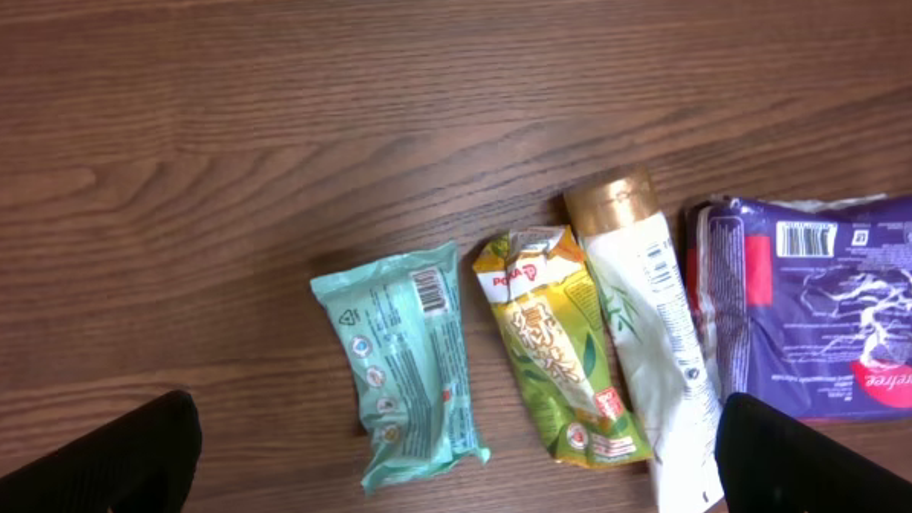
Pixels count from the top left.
Query: To center the gripper on the mint-green packet at pixel (390, 301), go left or right?
Result: I'm going with left.
Query: To center the gripper on the barcode at pixel (807, 237), go left or right?
Result: I'm going with right.
Query: To center the gripper on the crinkled purple foil snack packet at pixel (813, 272), go left or right?
Result: I'm going with right.
Query: how far do the fingers have to go forward to get to the crinkled purple foil snack packet at pixel (813, 272)
Result: Estimated 0.161 meters.
Query: How much farther forward along the gripper's pointing direction is the mint-green packet at pixel (390, 301) than the fingertips?
Result: About 0.165 meters.
Query: What is the forward (approach-axis) distance from the jaw tips to the barcode at pixel (807, 237)?
Result: 0.170 meters.
